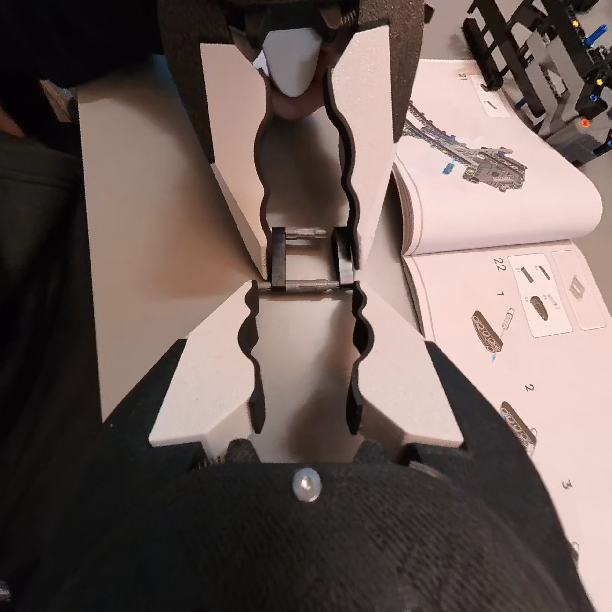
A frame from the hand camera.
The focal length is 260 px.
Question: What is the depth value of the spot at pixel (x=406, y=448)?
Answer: Approximately 6.3 centimeters

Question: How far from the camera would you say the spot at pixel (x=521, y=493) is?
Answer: Approximately 5.2 centimeters

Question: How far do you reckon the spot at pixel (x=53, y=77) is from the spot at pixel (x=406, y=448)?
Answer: Approximately 30.3 centimeters

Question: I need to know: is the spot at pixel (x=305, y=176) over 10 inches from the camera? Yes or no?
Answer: No

